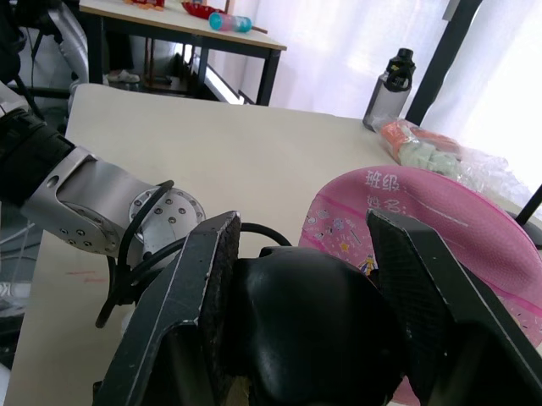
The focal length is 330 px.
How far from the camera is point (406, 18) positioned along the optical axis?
1.035m

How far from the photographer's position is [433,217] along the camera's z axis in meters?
0.238

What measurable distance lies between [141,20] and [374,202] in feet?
4.066

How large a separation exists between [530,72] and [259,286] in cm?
94.1

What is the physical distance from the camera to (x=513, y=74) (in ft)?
2.514

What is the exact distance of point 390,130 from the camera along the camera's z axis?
704 mm

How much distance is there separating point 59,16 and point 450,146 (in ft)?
5.450

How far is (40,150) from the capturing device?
0.211 m

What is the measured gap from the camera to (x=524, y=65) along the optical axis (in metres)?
0.746

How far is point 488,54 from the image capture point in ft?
2.682

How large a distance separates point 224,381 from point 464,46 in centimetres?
106.1

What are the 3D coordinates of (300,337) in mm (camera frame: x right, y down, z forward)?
(6, 27, 65)

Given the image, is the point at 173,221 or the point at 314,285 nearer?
the point at 314,285

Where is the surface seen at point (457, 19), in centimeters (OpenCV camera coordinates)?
(49.9, -48.2, 86.4)

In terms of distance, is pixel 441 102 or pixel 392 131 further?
pixel 441 102

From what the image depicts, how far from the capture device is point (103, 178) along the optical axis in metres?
0.229

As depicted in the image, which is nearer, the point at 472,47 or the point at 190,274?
the point at 190,274

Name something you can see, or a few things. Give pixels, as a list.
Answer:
- ball (439, 228)
